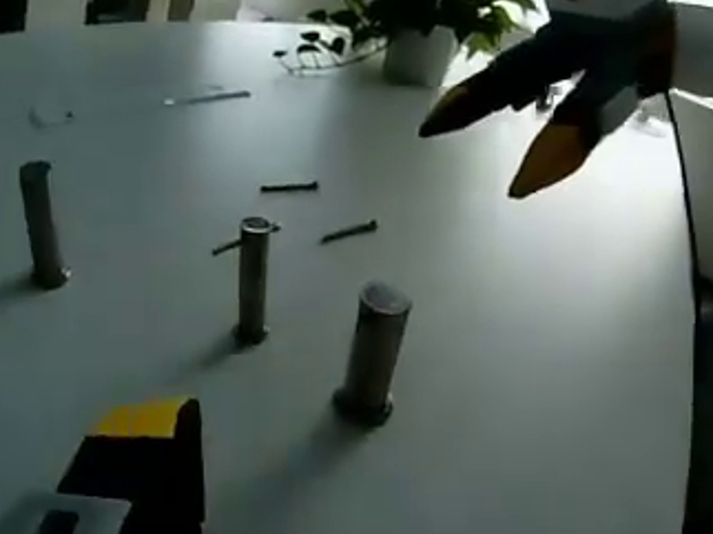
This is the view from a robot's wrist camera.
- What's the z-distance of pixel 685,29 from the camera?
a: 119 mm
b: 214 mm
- b: 214 mm
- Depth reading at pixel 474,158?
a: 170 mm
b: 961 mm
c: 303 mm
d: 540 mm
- d: 540 mm
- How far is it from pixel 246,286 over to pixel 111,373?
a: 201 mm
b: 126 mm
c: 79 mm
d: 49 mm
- c: 79 mm
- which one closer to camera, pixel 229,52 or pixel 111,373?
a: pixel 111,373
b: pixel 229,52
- a: pixel 111,373
